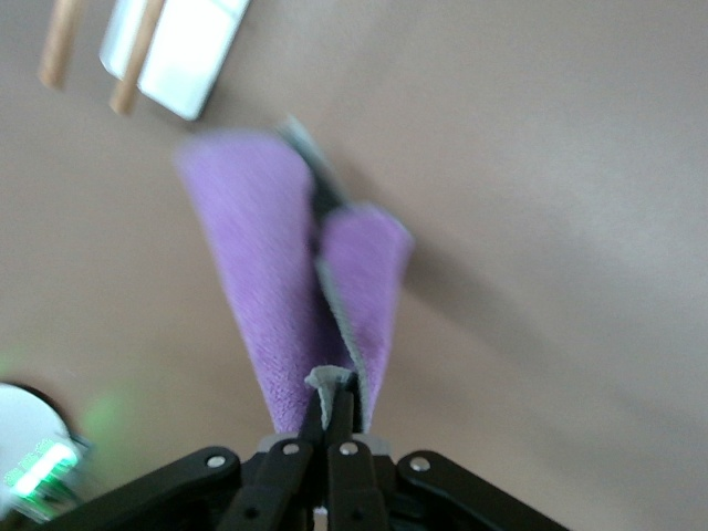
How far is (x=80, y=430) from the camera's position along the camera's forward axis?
2.041 feet

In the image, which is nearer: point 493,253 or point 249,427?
point 493,253

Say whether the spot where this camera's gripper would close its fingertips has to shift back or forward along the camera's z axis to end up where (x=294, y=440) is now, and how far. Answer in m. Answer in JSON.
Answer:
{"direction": "back", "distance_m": 0.044}

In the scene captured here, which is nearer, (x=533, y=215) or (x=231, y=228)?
(x=231, y=228)

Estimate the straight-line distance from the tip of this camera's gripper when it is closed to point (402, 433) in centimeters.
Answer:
44.0

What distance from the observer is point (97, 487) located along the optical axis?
0.66 metres

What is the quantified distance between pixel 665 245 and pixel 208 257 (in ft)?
1.65

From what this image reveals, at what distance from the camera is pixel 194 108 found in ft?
1.43

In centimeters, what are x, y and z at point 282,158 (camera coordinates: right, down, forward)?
(-4.9, -7.3, 28.0)

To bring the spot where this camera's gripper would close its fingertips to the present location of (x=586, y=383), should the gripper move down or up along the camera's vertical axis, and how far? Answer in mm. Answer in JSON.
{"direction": "down", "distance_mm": 75}

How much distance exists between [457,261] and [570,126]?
6.85 inches

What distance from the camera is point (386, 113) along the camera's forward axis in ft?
1.40

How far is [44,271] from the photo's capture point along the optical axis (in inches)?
20.81

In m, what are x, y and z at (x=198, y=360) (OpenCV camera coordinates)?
(-0.207, 0.117, 0.557)

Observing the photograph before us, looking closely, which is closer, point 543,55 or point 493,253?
point 543,55

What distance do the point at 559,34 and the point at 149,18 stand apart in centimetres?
35.0

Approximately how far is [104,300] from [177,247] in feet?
0.43

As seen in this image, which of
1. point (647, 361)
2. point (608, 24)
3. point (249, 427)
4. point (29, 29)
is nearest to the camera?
point (608, 24)

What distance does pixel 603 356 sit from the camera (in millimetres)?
502

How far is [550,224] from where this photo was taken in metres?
0.45

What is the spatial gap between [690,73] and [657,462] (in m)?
0.47

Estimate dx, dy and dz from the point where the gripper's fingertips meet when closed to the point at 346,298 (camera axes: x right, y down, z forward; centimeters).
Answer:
(0.5, -4.9, 4.5)

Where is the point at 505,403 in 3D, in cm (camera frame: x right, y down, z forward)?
(18.6, 16.8, 53.8)

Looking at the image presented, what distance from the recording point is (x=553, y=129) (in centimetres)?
41.9

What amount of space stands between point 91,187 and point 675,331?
0.68m

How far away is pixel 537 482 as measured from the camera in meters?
0.58

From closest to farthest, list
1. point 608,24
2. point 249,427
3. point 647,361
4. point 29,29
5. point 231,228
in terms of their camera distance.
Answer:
point 231,228 < point 608,24 < point 29,29 < point 647,361 < point 249,427
